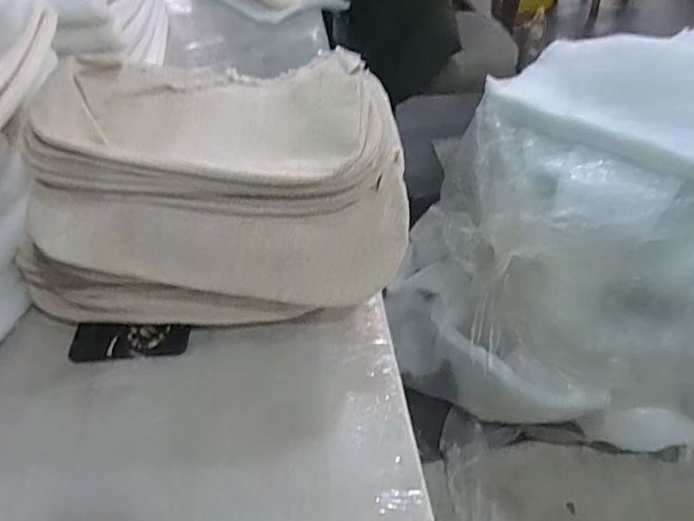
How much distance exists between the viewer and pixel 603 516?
1.291 m

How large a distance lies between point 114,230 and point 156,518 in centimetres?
33.7

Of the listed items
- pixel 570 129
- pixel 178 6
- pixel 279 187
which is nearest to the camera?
pixel 279 187

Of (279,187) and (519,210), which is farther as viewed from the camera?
(519,210)

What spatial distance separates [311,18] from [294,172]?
2.967 feet

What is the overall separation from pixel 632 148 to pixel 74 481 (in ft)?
3.897

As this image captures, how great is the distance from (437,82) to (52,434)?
4.850 feet

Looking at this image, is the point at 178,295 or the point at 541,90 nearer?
the point at 178,295

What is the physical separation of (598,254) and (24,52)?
1093mm

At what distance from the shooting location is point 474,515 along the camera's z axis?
1.319 meters

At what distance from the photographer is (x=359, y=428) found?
0.705 meters

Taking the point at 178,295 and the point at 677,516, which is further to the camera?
the point at 677,516

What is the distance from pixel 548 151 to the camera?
1.264 meters

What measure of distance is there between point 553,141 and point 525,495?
2.735ft

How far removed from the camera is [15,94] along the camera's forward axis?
78.8 centimetres

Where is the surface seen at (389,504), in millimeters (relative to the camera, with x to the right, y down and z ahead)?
(48, 276, 636)

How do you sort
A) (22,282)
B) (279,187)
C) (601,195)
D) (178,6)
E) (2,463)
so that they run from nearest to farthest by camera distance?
(279,187), (2,463), (22,282), (601,195), (178,6)

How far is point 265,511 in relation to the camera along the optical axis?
25.22 inches

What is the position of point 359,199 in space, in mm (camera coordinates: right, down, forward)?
(16, -75, 699)

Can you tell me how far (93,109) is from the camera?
2.404 feet

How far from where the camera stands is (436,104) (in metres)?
2.575

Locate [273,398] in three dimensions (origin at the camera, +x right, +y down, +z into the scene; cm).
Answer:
(-9.6, 18.0, 73.1)

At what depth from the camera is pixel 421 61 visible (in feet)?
5.502
